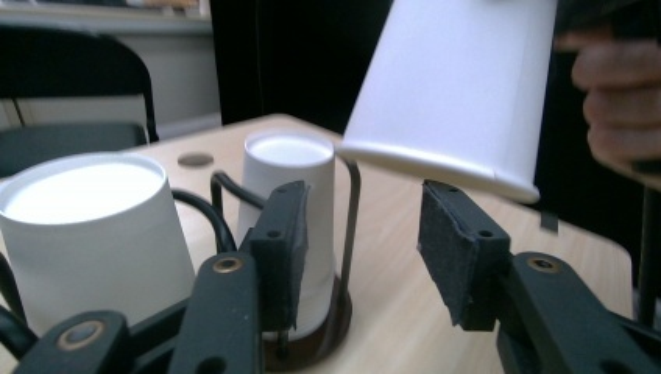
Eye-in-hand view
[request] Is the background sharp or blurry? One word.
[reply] Blurry
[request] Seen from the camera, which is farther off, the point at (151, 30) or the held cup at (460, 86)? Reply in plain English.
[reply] The point at (151, 30) is farther.
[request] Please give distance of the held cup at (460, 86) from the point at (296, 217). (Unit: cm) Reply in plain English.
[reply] approx 7.4 centimeters
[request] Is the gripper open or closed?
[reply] The gripper is open.
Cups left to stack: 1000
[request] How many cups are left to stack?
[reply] There are 1000 cups left to stack.
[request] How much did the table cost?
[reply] Can't tell from the photo.
